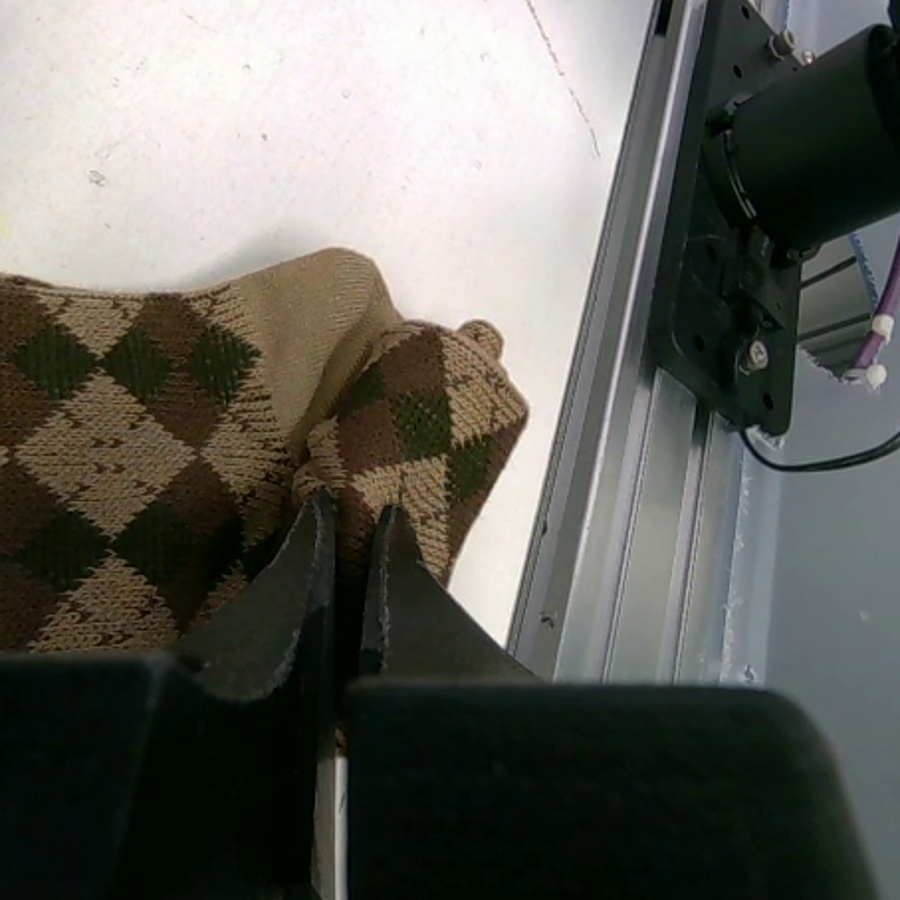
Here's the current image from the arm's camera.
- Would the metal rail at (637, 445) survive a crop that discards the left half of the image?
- Yes.
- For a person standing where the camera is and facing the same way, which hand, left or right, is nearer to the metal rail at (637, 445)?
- Right.
